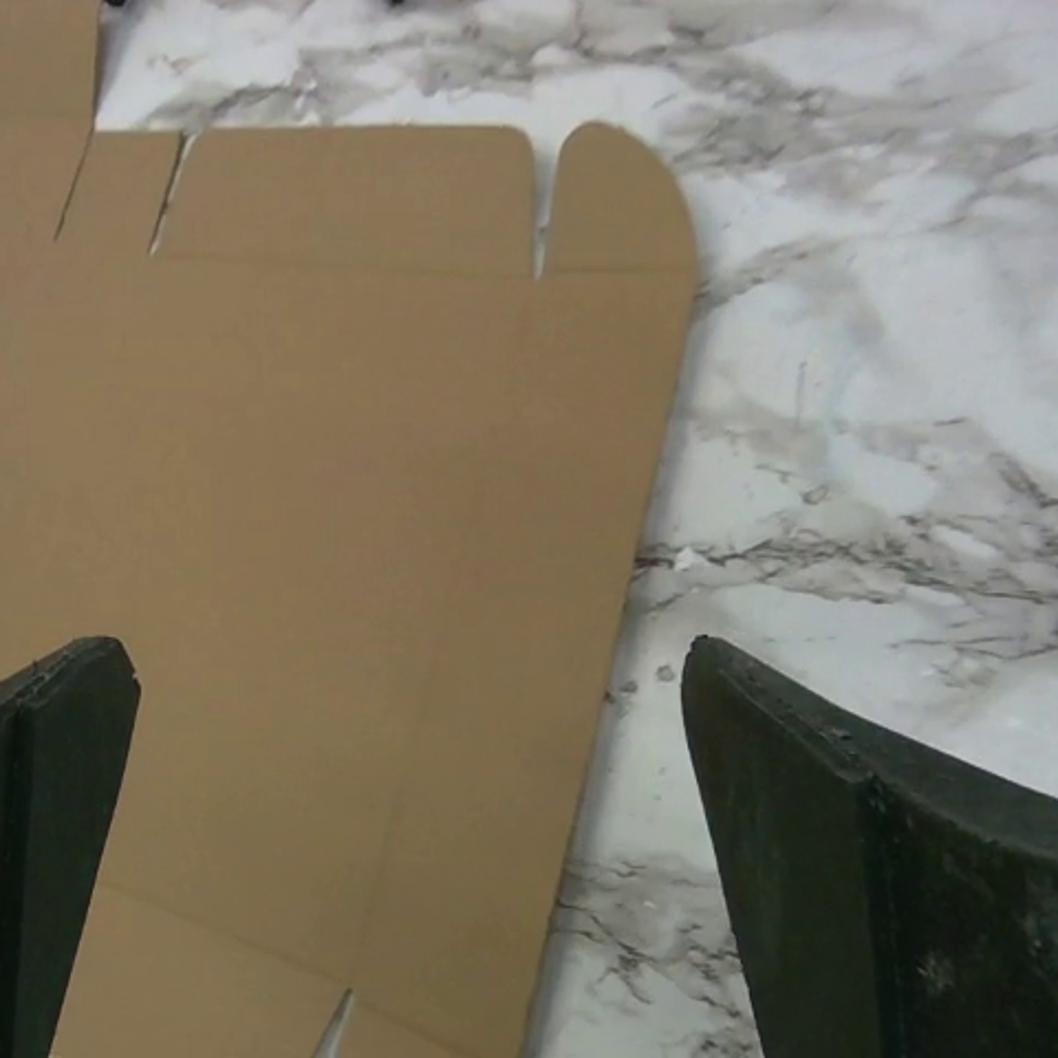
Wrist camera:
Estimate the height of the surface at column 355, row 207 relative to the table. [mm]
Its height is 0 mm.
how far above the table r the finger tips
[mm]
I'd estimate 169 mm.
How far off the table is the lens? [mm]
The camera is at 307 mm.
